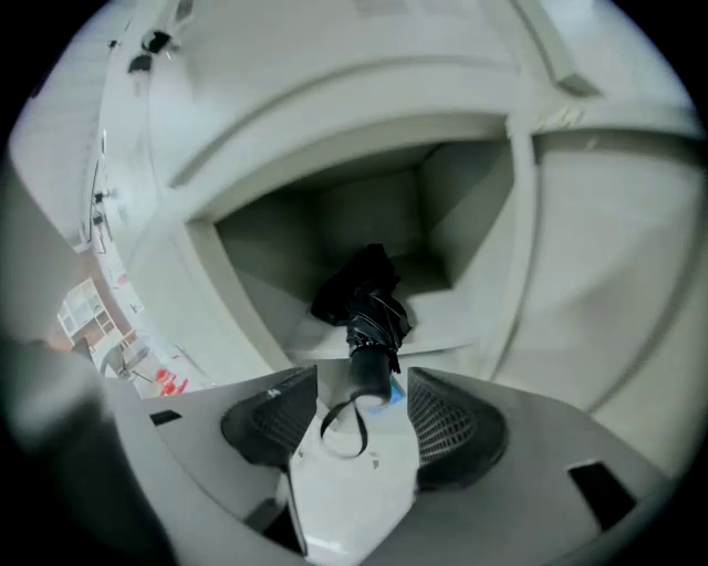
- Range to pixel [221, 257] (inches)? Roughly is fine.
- Roughly 6 in from the viewpoint.
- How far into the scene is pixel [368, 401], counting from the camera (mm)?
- Depth: 131 mm.
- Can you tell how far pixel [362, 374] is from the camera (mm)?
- About 143 mm.
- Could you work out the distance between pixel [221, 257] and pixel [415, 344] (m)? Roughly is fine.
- Around 0.26 m.
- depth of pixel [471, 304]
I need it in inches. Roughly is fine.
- 8 in or so.
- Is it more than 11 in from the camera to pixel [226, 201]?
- no
